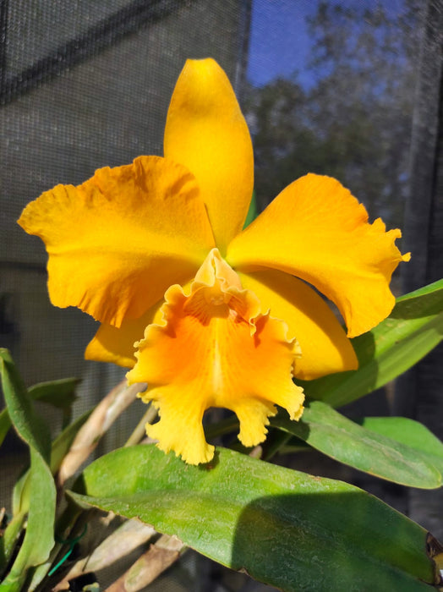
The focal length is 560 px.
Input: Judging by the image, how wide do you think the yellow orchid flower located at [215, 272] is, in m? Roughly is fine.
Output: ~0.11 m.
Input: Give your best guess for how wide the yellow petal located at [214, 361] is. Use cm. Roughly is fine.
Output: ~5 cm.
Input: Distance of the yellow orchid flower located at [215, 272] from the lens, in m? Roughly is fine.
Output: ~0.20 m.
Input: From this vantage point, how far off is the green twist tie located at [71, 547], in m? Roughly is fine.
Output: ~0.22 m.
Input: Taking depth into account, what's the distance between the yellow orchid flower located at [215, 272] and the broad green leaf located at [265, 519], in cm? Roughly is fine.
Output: ~8 cm.
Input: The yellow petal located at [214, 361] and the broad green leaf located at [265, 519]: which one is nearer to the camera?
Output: The broad green leaf.
